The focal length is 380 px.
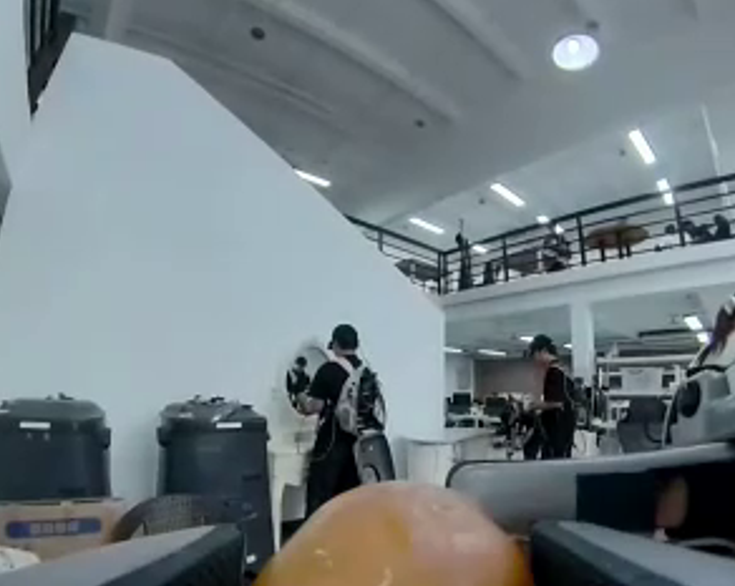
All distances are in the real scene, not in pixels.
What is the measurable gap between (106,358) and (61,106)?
173.2 centimetres

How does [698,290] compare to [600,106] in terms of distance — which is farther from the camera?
[600,106]

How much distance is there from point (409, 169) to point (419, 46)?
8.898 ft

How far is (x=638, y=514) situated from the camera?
107 mm

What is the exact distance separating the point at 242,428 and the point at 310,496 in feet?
2.17

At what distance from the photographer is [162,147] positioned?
8.220ft

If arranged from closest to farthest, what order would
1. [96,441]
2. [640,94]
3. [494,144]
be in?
[96,441] → [640,94] → [494,144]

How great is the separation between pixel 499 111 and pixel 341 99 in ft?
8.80

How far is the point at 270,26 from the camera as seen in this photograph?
4843mm

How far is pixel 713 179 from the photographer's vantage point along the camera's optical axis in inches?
153.68

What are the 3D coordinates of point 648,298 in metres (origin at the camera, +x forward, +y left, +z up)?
(4.275, -3.634, 0.029)

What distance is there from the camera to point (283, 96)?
614.5 cm

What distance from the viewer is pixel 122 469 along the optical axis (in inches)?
75.62

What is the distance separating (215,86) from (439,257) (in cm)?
479.5

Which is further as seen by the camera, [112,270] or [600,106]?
[600,106]

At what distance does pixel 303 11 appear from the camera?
4.67 metres

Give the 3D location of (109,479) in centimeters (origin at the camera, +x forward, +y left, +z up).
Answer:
(151.9, 128.0, -87.4)

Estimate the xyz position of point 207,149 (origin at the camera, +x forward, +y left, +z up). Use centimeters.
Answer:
(272.7, 119.5, 110.1)

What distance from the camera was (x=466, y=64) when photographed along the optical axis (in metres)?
5.49

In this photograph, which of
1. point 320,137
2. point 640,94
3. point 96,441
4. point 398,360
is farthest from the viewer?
point 320,137

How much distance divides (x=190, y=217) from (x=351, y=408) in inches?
67.93

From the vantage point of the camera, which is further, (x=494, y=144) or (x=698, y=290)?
(x=494, y=144)

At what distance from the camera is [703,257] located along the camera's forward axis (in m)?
3.58
